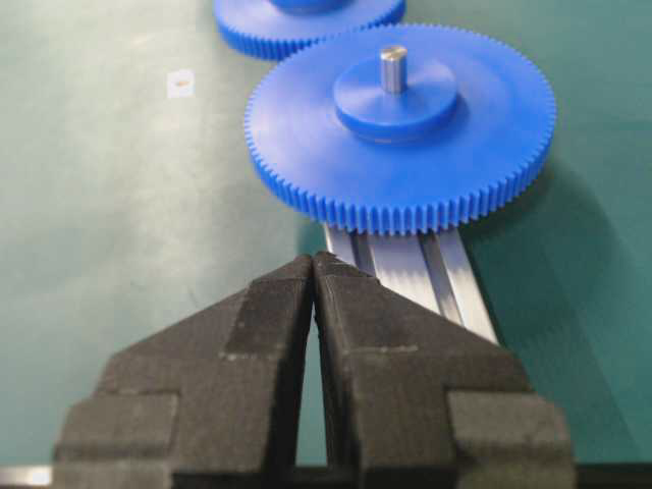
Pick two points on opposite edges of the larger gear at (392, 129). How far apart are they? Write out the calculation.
Real span ≈ 14.4 cm
Endpoints: (246, 129), (552, 129)
Span in the image = 552 - 246 = 306 px
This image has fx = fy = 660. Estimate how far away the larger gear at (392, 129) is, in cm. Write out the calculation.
Distance = focal length · real span / span in the image = 660 · 14.4 / 306 = 31.1 cm
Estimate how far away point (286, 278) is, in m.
0.135
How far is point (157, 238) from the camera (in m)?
0.357
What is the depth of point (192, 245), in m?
0.351
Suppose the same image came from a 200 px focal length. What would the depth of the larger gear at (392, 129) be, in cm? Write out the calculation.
Distance = focal length · real span / span in the image = 200 · 14.4 / 306 = 9.4 cm
